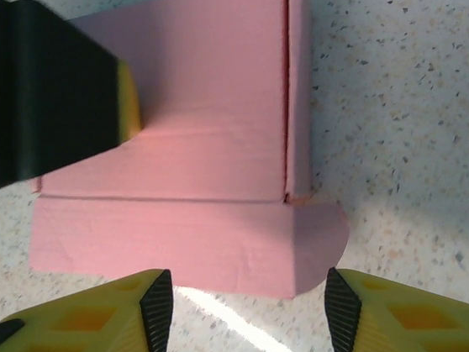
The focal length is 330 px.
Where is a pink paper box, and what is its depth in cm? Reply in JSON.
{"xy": [201, 197], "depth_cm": 14.9}
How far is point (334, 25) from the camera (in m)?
0.172
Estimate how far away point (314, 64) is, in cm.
17.5
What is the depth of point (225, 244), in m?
0.144
